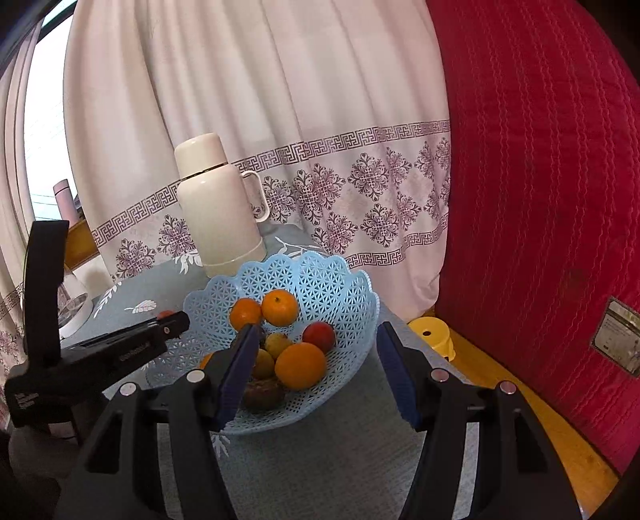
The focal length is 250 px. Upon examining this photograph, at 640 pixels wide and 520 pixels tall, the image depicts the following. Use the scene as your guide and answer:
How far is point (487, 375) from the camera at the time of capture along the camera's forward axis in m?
0.77

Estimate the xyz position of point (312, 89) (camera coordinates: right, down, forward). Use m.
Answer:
(-0.017, -0.509, 0.584)

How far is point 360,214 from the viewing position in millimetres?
771

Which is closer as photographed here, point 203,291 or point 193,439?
point 193,439

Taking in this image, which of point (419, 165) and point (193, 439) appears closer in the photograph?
point (193, 439)

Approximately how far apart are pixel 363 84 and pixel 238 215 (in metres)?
0.56

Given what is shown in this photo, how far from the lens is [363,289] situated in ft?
0.70

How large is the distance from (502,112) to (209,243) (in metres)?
0.96

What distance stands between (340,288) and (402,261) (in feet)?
2.17

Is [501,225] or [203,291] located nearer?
[203,291]

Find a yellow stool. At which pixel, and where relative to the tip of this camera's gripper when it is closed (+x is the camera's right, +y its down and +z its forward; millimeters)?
[434, 334], offset (490, 258, 797)

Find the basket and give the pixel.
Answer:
[320,272]

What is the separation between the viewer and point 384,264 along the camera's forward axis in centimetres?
84.0

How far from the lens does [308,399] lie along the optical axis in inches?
6.46

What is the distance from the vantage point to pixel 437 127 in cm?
76.6

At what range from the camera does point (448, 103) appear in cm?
74.6

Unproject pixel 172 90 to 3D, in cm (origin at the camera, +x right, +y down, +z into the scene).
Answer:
(-38.3, -45.6, 44.0)

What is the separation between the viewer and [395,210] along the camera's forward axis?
76.1cm

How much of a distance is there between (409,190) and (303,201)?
40.5 centimetres
